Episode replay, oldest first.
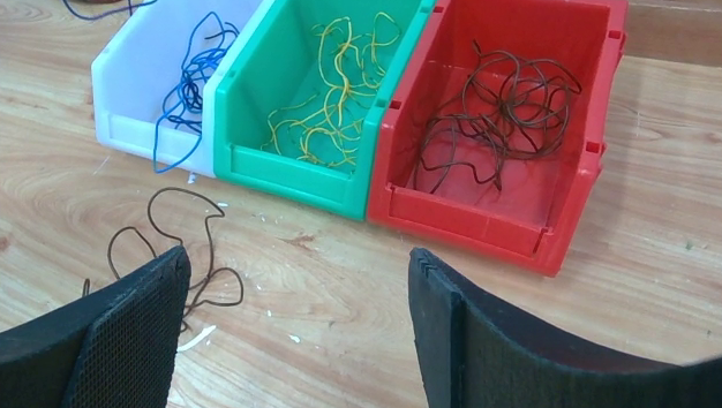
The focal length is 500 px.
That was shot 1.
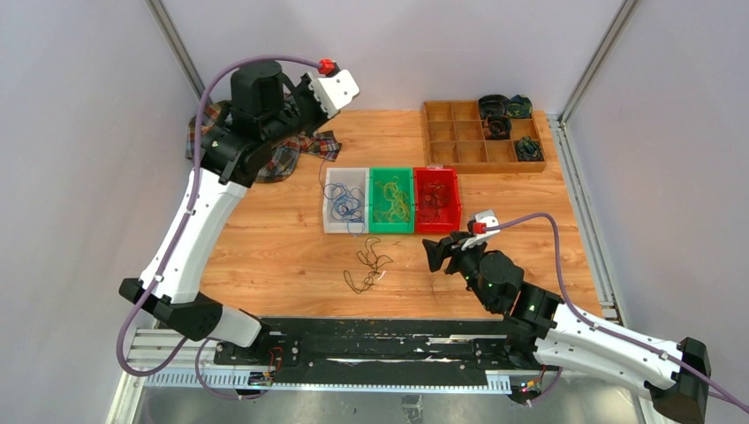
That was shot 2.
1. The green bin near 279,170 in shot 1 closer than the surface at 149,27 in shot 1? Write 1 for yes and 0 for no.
1
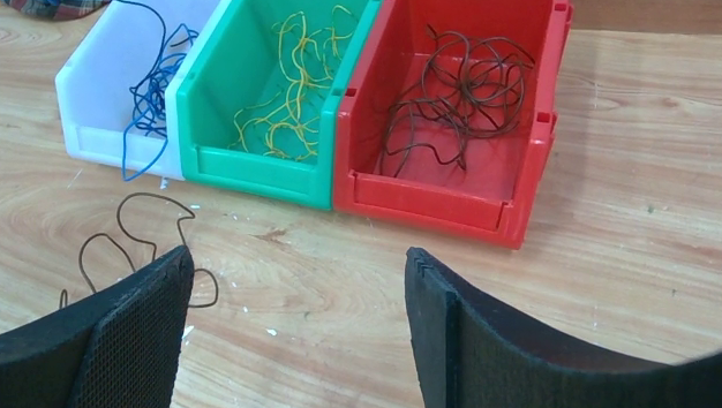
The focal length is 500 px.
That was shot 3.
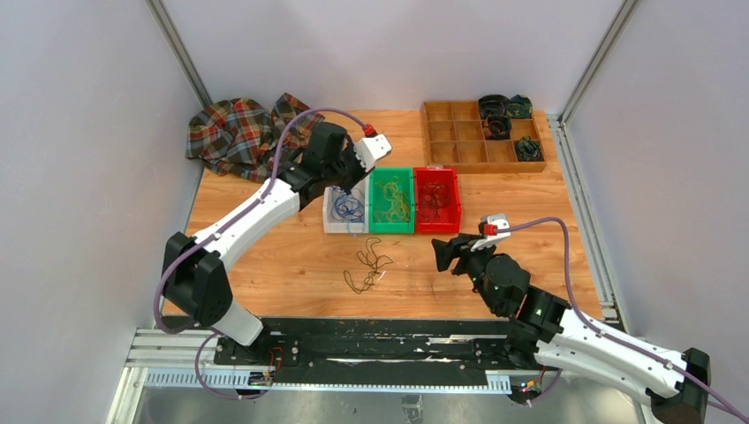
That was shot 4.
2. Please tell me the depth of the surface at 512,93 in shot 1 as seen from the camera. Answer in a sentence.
The camera is 38.4 cm from the surface at 512,93 in shot 1.
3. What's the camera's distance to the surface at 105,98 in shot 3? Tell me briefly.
Estimated at 40.8 cm.
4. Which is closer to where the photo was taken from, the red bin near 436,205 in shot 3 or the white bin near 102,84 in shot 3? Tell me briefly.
the red bin
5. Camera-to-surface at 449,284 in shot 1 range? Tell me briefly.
That's 11.2 cm.
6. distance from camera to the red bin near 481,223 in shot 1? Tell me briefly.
Roughly 30.1 cm from the viewpoint.
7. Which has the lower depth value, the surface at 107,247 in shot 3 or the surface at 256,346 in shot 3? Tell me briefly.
The surface at 256,346 in shot 3, I think.
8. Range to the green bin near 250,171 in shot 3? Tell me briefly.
34.2 cm from the camera.
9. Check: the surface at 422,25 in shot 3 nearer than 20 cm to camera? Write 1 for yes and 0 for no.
0
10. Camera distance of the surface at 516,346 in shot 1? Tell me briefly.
Roughly 7.8 cm.
